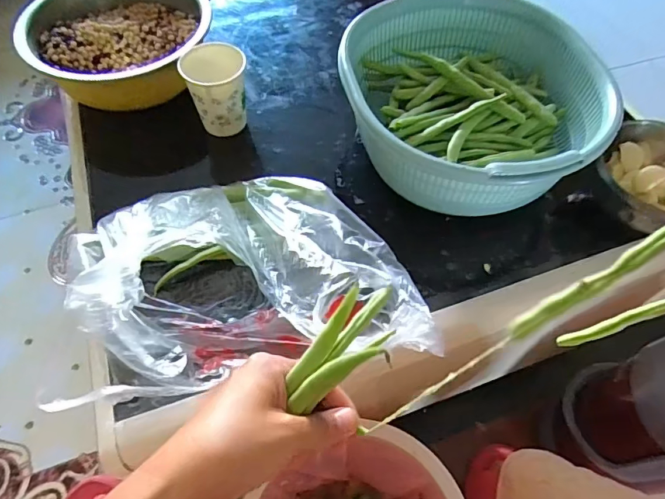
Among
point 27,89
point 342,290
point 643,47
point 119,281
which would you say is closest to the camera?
point 342,290

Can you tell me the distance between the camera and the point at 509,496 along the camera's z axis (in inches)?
19.89

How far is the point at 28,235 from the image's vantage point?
91.1cm

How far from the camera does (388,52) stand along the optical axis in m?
0.56

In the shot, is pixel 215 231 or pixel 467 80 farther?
pixel 467 80

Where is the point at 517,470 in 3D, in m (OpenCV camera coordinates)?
(0.203, 0.243, 0.506)

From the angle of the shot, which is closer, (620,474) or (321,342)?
(321,342)

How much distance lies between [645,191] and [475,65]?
8.83 inches

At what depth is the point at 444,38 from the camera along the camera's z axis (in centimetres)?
57.1

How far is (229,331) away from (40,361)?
555 millimetres

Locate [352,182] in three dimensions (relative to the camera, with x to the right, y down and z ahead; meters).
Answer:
(0.023, -0.078, 0.533)

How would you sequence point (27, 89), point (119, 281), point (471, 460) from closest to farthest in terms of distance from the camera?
point (119, 281)
point (471, 460)
point (27, 89)

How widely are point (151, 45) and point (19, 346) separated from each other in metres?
0.57

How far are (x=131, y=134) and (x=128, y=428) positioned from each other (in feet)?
1.29

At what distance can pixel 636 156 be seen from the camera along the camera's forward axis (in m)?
0.49

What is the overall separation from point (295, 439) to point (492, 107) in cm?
41.0

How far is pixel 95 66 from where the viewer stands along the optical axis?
1.856 ft

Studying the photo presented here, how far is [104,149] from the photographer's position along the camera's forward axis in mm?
607

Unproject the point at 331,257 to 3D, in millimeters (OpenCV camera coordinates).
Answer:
(-1, 7, 400)

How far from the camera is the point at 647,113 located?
183.0 centimetres

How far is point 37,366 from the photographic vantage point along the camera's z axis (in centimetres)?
77.8

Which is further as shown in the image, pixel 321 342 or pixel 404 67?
pixel 404 67

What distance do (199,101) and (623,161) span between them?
0.46m
